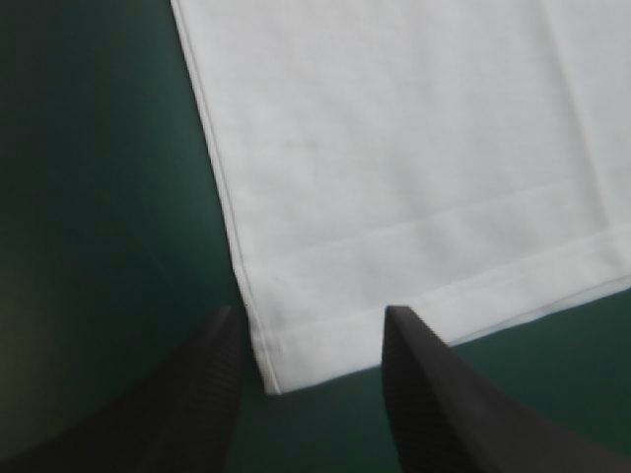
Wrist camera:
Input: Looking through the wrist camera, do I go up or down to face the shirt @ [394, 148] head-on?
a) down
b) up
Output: b
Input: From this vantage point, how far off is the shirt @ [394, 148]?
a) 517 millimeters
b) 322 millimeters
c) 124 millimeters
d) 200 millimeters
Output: d
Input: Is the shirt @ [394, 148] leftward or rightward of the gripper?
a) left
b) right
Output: b
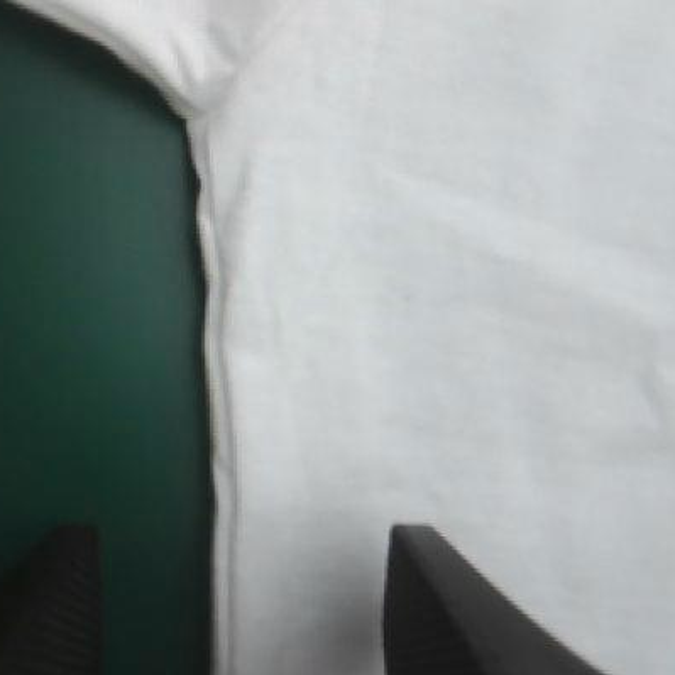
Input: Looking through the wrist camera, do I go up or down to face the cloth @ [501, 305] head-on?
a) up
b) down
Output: a
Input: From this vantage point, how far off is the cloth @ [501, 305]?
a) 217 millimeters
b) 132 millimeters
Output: b
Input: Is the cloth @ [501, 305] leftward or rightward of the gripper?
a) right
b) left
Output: a
